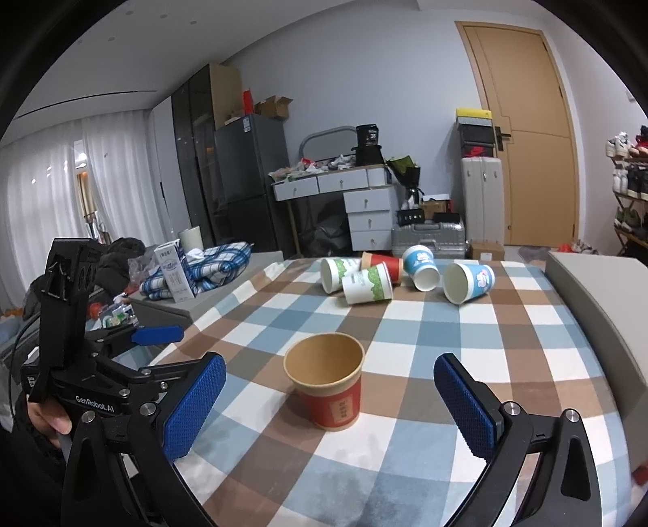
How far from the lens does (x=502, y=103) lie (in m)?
1.272

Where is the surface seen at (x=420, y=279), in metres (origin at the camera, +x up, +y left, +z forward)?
(0.003, -0.168, 0.448)

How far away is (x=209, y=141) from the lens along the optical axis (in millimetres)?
2039

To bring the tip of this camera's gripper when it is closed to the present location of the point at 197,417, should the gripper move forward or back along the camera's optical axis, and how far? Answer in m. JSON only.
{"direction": "back", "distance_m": 0.055}

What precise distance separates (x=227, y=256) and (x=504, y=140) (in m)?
2.147

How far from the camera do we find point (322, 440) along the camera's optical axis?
20.8 centimetres

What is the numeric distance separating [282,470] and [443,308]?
13.39 inches

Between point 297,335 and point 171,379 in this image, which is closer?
point 171,379

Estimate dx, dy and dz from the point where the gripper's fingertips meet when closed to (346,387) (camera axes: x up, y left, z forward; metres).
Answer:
(-0.046, -0.011, 0.054)

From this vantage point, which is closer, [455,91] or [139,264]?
[139,264]

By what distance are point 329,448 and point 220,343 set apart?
0.274 metres

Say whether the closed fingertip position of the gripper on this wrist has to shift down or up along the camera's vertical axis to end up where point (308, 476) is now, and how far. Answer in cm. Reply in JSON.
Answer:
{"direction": "down", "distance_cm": 13.5}

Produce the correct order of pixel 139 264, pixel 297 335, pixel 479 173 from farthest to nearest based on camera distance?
1. pixel 479 173
2. pixel 139 264
3. pixel 297 335

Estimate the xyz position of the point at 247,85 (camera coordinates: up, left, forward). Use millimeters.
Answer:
(2175, 930, 2022)

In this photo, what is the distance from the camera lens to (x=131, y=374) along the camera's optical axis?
0.375ft

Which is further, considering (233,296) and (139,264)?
(139,264)

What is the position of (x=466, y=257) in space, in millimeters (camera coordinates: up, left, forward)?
(157, -874, 1439)

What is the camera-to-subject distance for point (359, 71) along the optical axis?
1.618 m

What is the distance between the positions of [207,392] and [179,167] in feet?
10.434

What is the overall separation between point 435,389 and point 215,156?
8.610ft

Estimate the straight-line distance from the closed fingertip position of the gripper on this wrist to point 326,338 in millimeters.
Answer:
110

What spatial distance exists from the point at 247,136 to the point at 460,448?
2.301 m

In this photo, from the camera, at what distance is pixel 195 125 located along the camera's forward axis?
2.025 m

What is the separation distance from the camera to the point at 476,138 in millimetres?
1281

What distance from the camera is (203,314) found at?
457mm

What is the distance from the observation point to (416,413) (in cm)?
21.8

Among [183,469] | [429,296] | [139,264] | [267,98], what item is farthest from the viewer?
[267,98]
